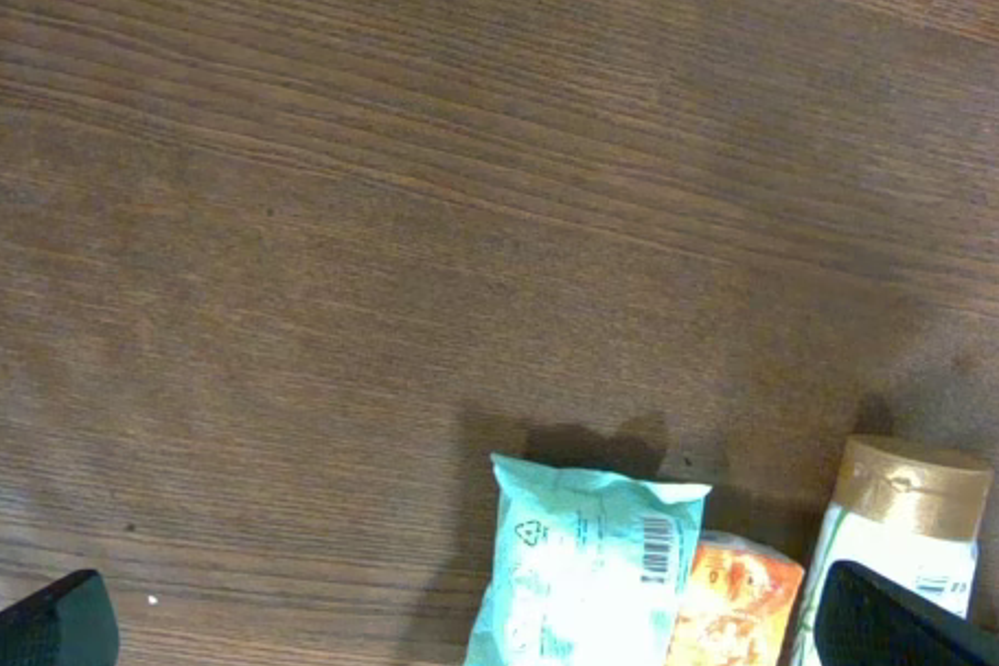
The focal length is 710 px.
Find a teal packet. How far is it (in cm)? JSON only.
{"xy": [596, 529], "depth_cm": 24.7}
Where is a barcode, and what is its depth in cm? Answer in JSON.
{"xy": [656, 529], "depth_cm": 25.3}
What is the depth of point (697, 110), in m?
0.27
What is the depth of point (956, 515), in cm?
24.9
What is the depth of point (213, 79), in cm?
25.0
